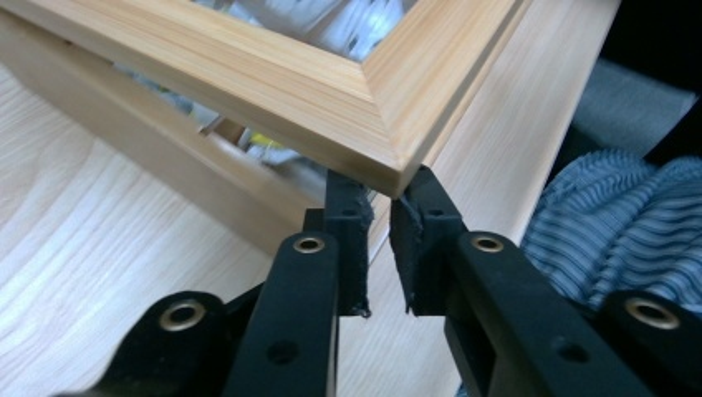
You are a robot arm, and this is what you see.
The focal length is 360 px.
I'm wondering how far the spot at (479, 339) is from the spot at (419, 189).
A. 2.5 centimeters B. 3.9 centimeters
B
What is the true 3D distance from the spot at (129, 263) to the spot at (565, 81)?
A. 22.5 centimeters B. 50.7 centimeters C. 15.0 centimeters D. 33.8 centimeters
D
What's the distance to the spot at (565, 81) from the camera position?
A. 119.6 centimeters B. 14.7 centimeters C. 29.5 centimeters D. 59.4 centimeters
C
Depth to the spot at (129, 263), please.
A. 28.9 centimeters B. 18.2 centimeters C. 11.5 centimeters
B
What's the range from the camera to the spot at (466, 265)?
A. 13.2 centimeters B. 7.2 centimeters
B
